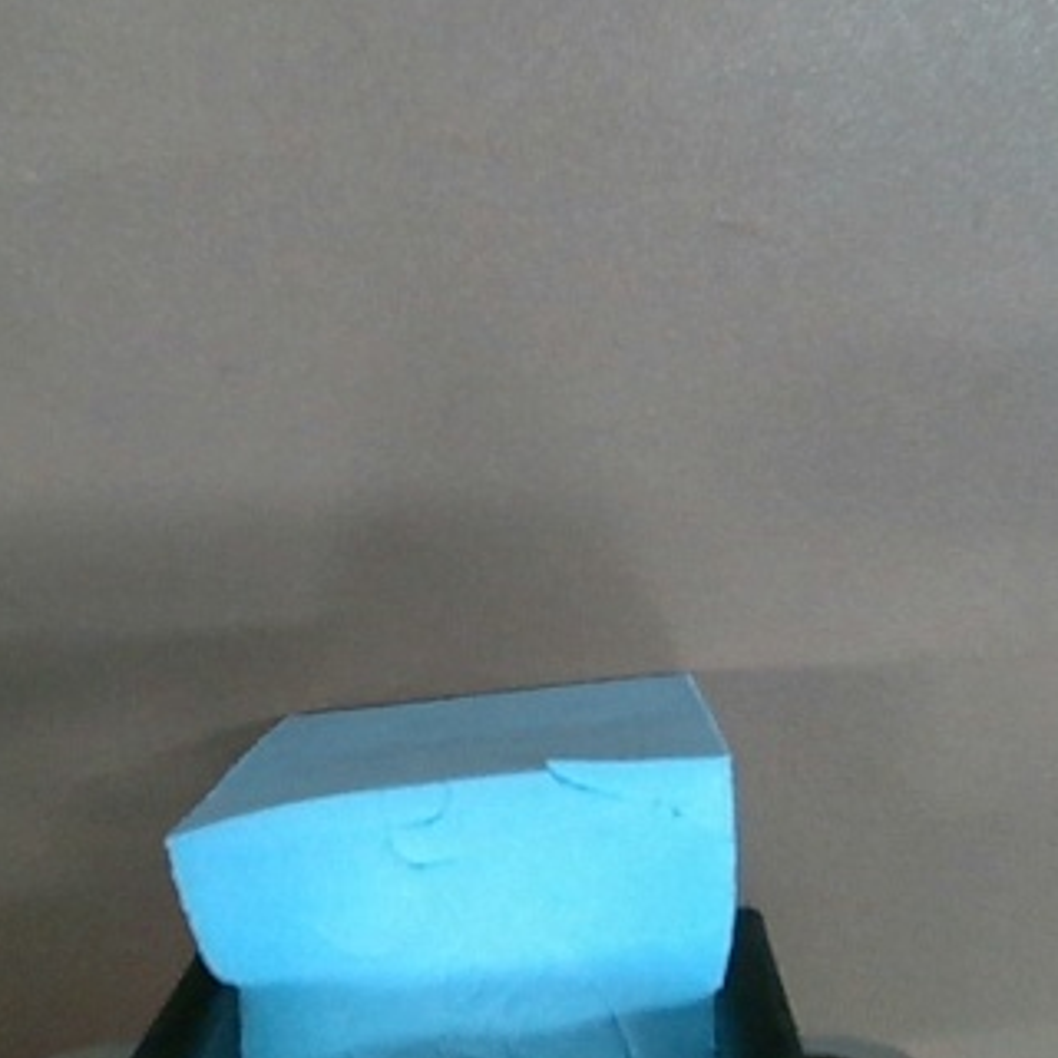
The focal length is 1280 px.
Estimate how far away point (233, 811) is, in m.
0.136
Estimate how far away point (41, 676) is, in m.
0.191
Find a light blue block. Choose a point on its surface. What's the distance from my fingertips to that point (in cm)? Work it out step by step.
Where the fingertips would meet: pixel (489, 970), depth ≈ 16.4 cm
Light blue block: pixel (467, 897), depth ≈ 13.3 cm
Forward = object depth − fingertip depth = 13.3 − 16.4 = -3.1 cm
Right of the fingertips ≈ 0.0 cm
Down from the fingertips ≈ -1.9 cm
Straight-line distance = √(forward² + right² + down²) = √((-3.1)² + 0.0² + (-1.9)²) = 3.6 cm
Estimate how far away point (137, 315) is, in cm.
18.1
